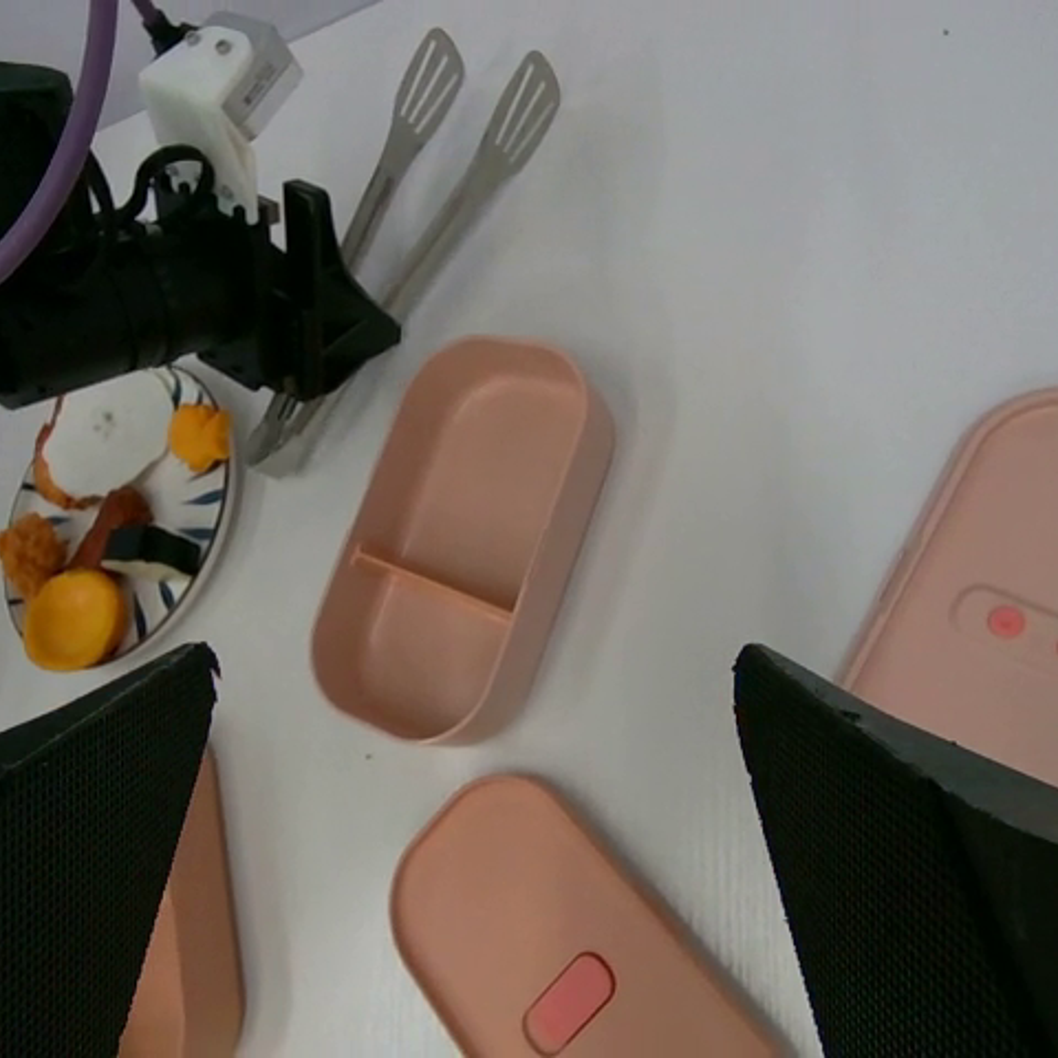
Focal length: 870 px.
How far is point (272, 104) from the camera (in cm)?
35.5
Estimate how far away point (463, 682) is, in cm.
40.5
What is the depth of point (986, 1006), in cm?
7.5
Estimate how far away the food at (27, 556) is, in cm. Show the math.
True size ≈ 3.7 cm
Edges: (5, 572), (56, 537)
Size in pixels = √((56 - 5)² + (572 - 537)²) = 62 px
Distance from the camera = focal length × true size / size in pixels = 870 × 3.7 / 62 = 51.9 cm
